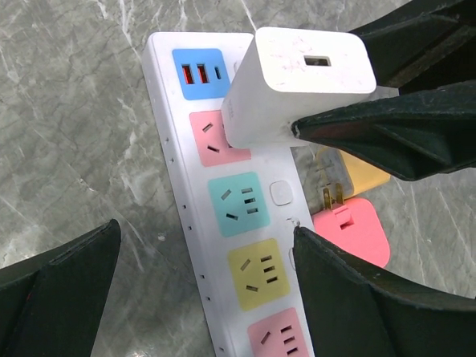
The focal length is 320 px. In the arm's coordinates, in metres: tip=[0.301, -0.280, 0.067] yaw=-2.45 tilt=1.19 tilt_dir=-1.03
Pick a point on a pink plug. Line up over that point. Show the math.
Pink plug: at (357, 233)
Going straight down, the gripper lands at: (184, 241)
Offset right in the picture ≈ 0.133 m
Offset up in the picture ≈ 0.015 m
Picture right, in the arm's axes = (cos(yaw), sin(yaw)) = (cos(-2.45), sin(-2.45)) = (-0.770, -0.638)
Picture up, in the arm's axes = (-sin(yaw), cos(yaw)) = (0.638, -0.770)
Move = offset right · picture right + offset up · picture up = 0.133 · (-0.770, -0.638) + 0.015 · (0.638, -0.770) = (-0.093, -0.096) m
Target = tip + move = (0.301, -0.280) + (-0.093, -0.096) = (0.208, -0.376) m
Length of the move = √((-0.093)² + (-0.096)²) = 0.134 m
Lined up before moving (within 0.02 m)? 0.134 ≥ 0.02, so no
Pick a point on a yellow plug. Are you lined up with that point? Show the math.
Yellow plug: at (365, 172)
Going straight down, the gripper lands at: (184, 241)
Offset right in the picture ≈ 0.134 m
Offset up in the picture ≈ 0.058 m
Picture right, in the arm's axes = (cos(yaw), sin(yaw)) = (cos(-2.45), sin(-2.45)) = (-0.770, -0.638)
Picture up, in the arm's axes = (-sin(yaw), cos(yaw)) = (0.638, -0.770)
Move = offset right · picture right + offset up · picture up = 0.134 · (-0.770, -0.638) + 0.058 · (0.638, -0.770) = (-0.066, -0.130) m
Target = tip + move = (0.301, -0.280) + (-0.066, -0.130) = (0.235, -0.410) m
Length of the move = √((-0.066)² + (-0.130)²) = 0.146 m
Lined up (within 0.02 m)? 0.146 ≥ 0.02, so no
